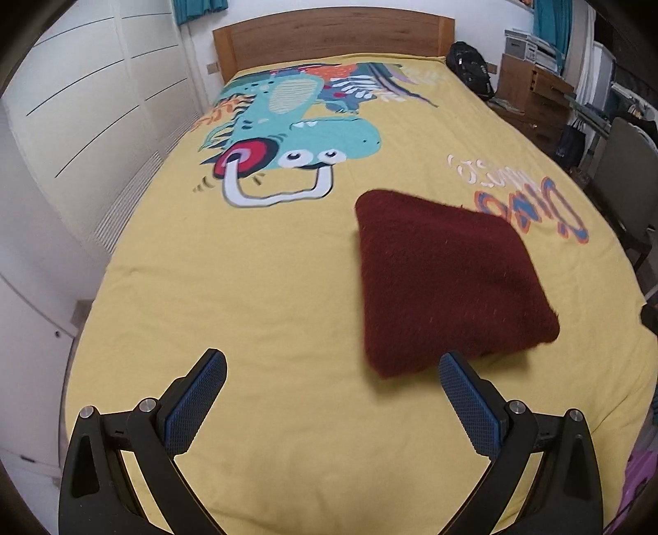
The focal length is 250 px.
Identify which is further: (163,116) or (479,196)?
(163,116)

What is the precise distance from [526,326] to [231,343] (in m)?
0.370

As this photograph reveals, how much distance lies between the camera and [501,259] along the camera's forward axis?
26.2 cm

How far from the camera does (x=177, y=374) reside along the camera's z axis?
27.9 cm

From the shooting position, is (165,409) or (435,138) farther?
(435,138)

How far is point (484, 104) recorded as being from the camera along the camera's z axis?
0.922m

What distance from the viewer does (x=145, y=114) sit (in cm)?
84.5

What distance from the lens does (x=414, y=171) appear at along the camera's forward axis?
491 mm

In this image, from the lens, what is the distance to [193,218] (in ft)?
1.522

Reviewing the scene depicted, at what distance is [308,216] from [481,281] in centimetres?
29.5

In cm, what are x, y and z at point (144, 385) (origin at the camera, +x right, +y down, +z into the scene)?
(-27.3, 15.6, 26.8)

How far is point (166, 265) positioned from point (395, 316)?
0.405 meters

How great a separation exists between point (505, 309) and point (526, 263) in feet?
0.247

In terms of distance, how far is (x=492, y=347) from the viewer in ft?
0.770

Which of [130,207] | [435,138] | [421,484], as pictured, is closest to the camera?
[421,484]

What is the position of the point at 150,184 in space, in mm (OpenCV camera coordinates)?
(-582, -299, 615)

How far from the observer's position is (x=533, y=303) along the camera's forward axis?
230 mm

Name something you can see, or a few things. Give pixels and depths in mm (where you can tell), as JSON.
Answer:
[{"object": "dark red fuzzy garment", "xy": [444, 280], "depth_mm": 257}, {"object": "yellow bedspread", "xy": [267, 288], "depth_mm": 354}, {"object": "wooden headboard", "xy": [329, 37]}]
